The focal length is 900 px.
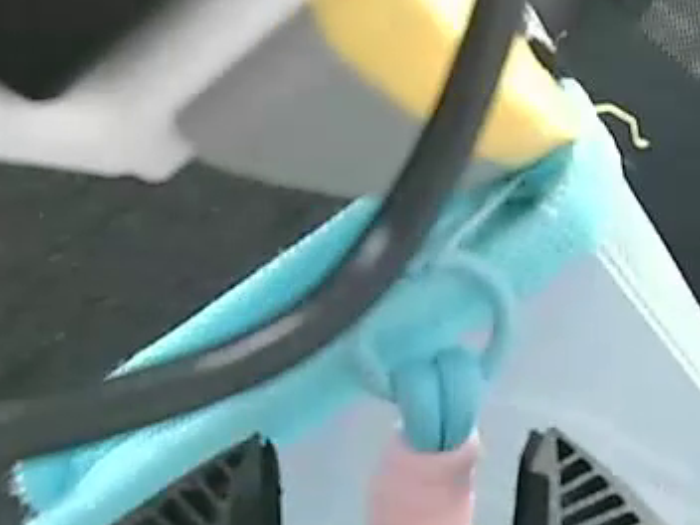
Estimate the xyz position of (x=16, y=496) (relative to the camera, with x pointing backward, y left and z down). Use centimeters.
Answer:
(-29.7, 11.1, 7.8)

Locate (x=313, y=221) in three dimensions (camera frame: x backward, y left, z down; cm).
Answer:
(-40.2, 1.6, -1.8)

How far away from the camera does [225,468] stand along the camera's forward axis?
11.6 cm

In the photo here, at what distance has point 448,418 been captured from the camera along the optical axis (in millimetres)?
124

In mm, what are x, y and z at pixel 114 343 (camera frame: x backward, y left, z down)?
(-344, 90, 31)

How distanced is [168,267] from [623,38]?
321 millimetres

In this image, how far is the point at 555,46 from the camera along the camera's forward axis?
524 millimetres

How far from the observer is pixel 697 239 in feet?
1.440

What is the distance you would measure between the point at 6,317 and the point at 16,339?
0.011 meters

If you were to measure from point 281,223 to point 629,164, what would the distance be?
0.190 meters

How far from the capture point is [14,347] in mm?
336

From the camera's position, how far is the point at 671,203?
1.485ft

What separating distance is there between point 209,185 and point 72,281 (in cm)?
7.9

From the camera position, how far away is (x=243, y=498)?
4.51 inches

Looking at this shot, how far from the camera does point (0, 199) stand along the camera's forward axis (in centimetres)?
38.0

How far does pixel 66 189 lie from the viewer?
1.278 ft
